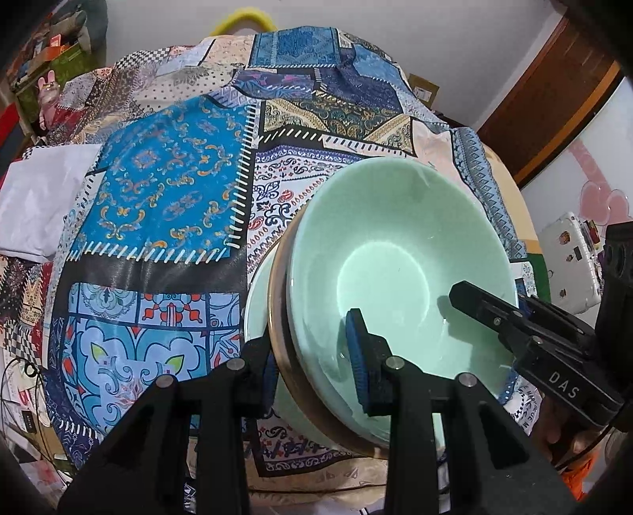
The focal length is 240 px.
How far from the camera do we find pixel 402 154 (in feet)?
1.05

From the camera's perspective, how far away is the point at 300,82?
370 millimetres

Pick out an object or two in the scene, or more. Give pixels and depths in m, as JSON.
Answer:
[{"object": "patchwork quilt", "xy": [165, 189], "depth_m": 0.211}, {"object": "glossy green bowl", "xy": [400, 269], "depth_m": 0.150}]

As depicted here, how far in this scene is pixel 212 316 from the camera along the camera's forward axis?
17.6cm

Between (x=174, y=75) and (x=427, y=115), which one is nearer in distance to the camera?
(x=174, y=75)

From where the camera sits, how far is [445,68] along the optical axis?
124.4 cm

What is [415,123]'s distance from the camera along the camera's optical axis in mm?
343

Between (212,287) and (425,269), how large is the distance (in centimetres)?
16.4

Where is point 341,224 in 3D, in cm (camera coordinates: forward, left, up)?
(12.7, -1.3, 1.6)

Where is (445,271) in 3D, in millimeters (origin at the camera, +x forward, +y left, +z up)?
(152, -89, -11)

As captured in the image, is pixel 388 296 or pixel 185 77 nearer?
pixel 388 296

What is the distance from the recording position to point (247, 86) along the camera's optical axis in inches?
12.73

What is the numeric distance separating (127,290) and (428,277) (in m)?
0.24

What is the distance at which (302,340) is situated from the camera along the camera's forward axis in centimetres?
8.3

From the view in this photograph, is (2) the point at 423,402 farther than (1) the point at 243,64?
No

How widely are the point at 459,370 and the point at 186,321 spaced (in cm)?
20.3

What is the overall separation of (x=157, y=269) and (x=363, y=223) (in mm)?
173

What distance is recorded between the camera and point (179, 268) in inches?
7.26
